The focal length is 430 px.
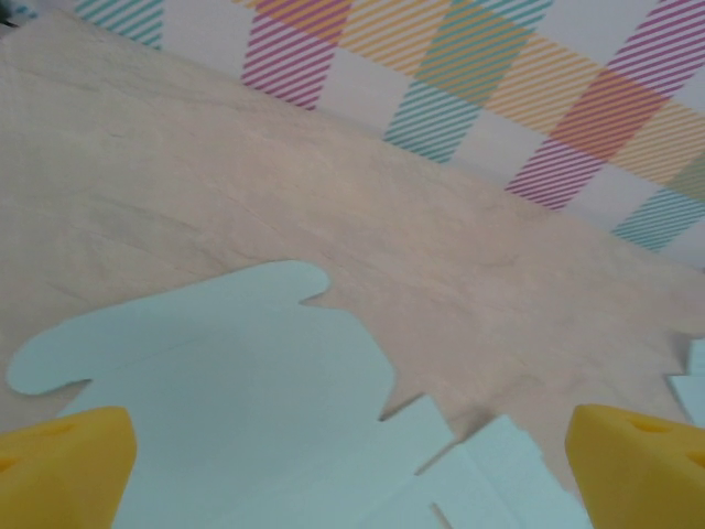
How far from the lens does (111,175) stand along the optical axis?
0.334 meters

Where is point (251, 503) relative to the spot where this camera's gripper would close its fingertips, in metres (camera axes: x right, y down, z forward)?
(-0.052, 0.092, 0.138)

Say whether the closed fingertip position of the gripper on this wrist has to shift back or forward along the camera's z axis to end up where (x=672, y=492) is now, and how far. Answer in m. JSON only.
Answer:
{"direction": "back", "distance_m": 0.028}

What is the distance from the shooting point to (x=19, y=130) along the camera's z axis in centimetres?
32.8

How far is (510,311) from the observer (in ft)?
1.332

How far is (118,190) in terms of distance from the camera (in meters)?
0.327

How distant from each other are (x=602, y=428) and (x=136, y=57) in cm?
50.6

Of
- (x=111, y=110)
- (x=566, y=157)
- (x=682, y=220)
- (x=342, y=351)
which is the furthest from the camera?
(x=682, y=220)

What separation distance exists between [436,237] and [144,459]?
1.033 ft

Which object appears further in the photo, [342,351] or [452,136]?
[452,136]

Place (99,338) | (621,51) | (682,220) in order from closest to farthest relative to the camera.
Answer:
(99,338)
(621,51)
(682,220)

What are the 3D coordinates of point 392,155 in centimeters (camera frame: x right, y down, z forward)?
(5.3, -12.6, 49.8)

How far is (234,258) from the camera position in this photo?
0.327 m

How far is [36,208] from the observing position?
0.293m

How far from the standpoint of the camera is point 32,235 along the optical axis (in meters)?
0.279

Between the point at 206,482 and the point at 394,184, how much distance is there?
33.6 centimetres

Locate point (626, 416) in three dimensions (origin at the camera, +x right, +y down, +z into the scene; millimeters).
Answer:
(53, 28, 81)

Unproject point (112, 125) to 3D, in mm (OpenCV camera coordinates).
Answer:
(-200, -121, 368)

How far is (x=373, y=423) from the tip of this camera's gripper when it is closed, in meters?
0.205

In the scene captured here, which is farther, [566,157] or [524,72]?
[566,157]

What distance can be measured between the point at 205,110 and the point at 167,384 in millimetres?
284

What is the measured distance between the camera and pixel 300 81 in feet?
1.559

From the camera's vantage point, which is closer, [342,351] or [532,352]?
[342,351]

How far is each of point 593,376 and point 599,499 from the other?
14.16 inches

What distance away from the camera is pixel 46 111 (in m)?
0.350

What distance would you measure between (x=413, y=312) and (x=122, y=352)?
216 millimetres

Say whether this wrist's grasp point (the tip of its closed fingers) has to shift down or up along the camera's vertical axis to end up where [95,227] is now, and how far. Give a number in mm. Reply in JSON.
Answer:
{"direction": "up", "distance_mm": 62}
